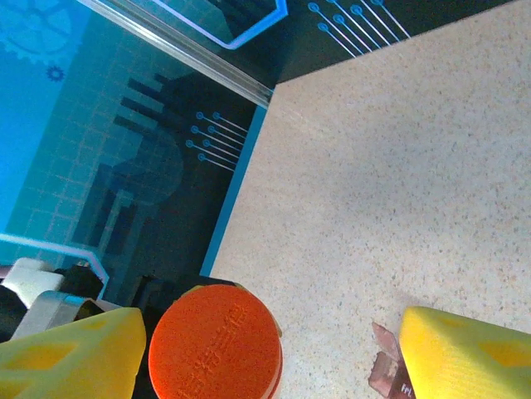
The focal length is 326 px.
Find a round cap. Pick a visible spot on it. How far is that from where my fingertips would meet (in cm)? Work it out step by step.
Where the fingertips would meet: pixel (271, 323), depth ≈ 9.3 cm
Round cap: pixel (216, 345), depth ≈ 12.1 cm
Ahead = object depth − fingertip depth = 12.1 − 9.3 = 2.8 cm
Right of the fingertips ≈ -2.0 cm
Down from the fingertips ≈ 1.9 cm
Straight-line distance = √(ahead² + right² + down²) = √(2.8² + (-2.0)² + 1.9²) = 3.9 cm
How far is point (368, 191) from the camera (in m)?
0.458
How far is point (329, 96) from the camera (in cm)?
60.5
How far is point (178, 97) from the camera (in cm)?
75.8
